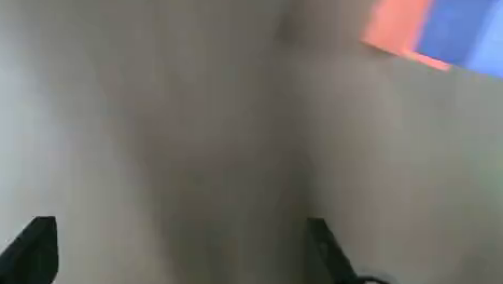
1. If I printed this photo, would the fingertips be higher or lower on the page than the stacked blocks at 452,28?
Lower.
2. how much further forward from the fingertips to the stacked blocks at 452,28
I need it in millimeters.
Approx. 209 mm.
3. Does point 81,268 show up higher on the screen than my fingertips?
No.
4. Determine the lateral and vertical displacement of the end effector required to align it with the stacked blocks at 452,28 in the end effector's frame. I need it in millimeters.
213 mm right and 75 mm up.
